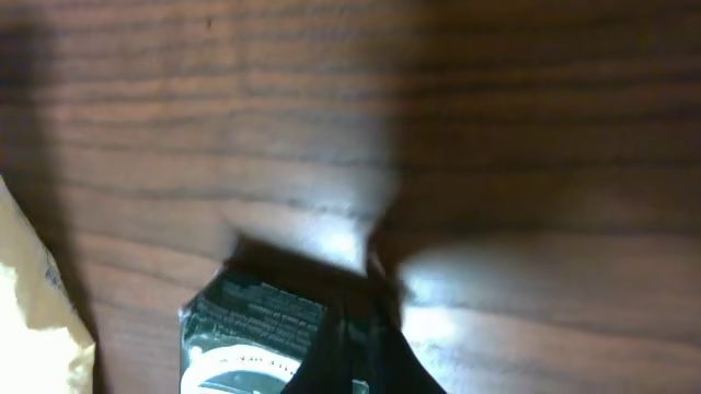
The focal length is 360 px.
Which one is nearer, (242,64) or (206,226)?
(242,64)

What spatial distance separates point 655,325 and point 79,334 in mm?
199

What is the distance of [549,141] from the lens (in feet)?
0.275

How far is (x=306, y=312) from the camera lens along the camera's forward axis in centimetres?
10.8

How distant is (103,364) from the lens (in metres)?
0.159

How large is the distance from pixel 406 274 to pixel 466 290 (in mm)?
17

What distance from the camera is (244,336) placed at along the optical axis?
0.097m

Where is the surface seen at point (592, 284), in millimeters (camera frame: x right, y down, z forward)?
(64, 23, 92)

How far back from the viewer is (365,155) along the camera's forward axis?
0.096 metres

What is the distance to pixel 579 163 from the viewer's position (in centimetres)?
8.4

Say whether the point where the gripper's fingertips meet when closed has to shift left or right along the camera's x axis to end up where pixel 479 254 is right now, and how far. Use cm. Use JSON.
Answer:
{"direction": "right", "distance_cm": 3.6}

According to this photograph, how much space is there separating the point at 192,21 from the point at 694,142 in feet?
0.410

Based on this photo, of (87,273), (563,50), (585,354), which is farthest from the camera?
(87,273)

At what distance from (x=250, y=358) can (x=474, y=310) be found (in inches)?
2.56

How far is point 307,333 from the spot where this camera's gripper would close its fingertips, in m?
0.014

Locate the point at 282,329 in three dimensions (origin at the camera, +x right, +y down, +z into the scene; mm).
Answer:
(-19, 38, 101)

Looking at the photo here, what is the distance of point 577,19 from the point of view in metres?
0.075

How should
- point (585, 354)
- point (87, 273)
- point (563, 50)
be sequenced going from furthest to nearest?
1. point (87, 273)
2. point (585, 354)
3. point (563, 50)

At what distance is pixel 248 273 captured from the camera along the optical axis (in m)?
0.120

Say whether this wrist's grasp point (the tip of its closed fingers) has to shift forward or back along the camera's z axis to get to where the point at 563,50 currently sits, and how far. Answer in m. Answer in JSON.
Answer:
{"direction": "back", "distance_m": 0.018}

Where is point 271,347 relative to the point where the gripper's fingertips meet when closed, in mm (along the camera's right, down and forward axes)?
(-20, 6, 1)

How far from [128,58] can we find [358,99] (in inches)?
2.80

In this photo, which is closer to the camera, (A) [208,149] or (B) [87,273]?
(A) [208,149]

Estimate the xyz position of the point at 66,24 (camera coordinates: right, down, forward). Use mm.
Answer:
(-85, -52, 107)

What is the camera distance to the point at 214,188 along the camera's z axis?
112 mm

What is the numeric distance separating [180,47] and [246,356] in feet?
0.289
